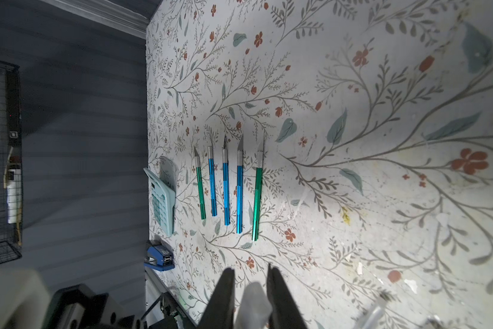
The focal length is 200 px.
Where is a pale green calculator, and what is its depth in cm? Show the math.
Position in the image: (162, 199)
Edge pixels: (158, 177), (171, 235)
Apparent size = sqrt((171 - 158)**2 + (235 - 177)**2) = 59 px
True size ~ 14.0 cm
Depth = focal length * true size / apparent size = 200 * 14.0 / 59 = 47.5 cm
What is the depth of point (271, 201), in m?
0.254
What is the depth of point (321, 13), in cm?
20.0
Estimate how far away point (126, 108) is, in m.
0.632
